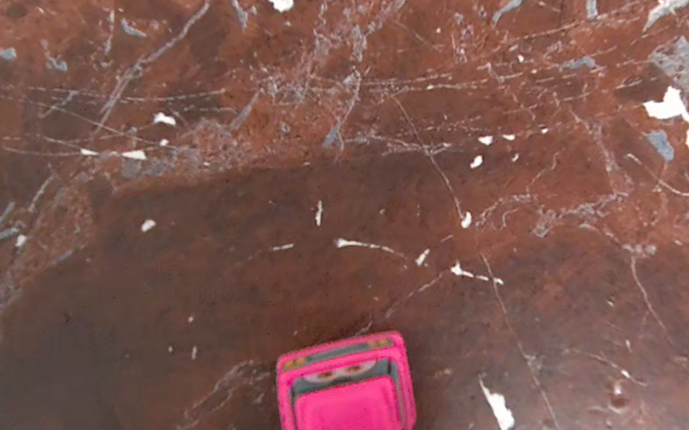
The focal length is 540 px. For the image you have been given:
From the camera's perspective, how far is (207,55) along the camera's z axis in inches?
5.73

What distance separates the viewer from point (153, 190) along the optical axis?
14.2 centimetres

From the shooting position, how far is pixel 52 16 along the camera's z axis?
0.488 ft

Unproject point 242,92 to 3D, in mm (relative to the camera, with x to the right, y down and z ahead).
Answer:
(-26, -30, 144)

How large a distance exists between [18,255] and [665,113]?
0.558 ft

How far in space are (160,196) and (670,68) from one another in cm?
13.9

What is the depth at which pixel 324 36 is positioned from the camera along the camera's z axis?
145 mm

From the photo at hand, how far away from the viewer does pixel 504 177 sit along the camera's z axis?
0.138m

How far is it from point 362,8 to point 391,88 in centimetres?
2.2

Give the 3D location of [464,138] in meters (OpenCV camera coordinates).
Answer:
(0.032, -0.019, 0.140)

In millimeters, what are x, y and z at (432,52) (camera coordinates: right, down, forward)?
(24, -41, 143)

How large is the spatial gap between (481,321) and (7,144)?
0.127 meters

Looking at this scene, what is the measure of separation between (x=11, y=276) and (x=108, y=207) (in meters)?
0.027

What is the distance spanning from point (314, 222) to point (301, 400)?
46mm

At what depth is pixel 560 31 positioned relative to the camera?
0.466 ft

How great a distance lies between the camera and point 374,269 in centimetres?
13.6

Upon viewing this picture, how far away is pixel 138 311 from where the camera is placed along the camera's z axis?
0.138 metres

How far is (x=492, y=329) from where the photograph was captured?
13.3cm
